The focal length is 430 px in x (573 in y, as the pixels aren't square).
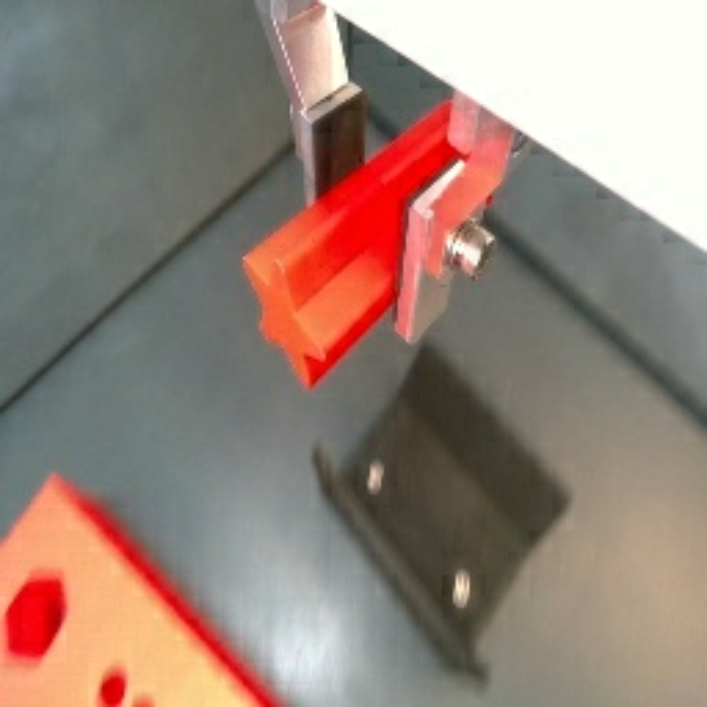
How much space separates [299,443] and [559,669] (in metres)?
0.199

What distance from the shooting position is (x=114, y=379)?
0.342 meters

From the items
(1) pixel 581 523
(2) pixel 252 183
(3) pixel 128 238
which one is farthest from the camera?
(2) pixel 252 183

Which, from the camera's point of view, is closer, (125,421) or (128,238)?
(125,421)

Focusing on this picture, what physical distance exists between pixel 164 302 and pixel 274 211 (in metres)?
0.113

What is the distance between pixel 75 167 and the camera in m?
0.330

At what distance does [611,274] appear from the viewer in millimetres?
328

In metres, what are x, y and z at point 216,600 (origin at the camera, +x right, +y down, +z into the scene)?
(-0.085, 0.121, 0.285)

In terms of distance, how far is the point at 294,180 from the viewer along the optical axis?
1.325 feet

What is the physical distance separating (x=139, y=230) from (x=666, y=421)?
16.75 inches

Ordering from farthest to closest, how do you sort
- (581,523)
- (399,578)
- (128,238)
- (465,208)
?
1. (128,238)
2. (581,523)
3. (399,578)
4. (465,208)

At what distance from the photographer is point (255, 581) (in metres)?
0.288

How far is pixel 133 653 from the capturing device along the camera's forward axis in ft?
0.755

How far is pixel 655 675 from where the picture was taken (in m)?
0.261

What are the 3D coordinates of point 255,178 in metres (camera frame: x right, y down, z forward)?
(-0.084, -0.125, 0.402)

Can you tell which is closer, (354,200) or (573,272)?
(354,200)

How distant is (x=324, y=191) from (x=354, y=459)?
19.1 centimetres

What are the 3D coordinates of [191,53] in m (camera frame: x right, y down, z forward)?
(-0.127, -0.189, 0.356)

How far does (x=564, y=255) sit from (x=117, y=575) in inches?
14.03

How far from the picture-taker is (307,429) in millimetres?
322

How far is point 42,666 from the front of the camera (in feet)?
0.755

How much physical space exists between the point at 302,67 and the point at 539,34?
0.244 feet

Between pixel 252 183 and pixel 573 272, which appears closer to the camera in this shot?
pixel 573 272
